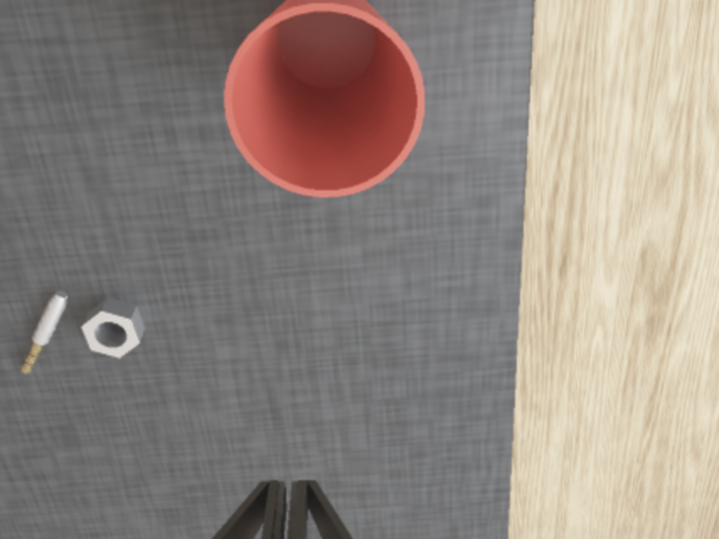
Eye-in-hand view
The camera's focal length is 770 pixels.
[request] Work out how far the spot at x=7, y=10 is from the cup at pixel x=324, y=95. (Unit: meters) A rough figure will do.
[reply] Roughly 0.17m
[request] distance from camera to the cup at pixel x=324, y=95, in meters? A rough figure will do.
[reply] Roughly 0.42m
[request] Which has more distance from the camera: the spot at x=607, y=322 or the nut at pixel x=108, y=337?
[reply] The spot at x=607, y=322
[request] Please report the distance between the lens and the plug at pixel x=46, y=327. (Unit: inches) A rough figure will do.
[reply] Roughly 19in
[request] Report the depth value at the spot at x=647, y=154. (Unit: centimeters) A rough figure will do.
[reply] Roughly 141cm
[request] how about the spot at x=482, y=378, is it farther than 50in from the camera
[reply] Nope
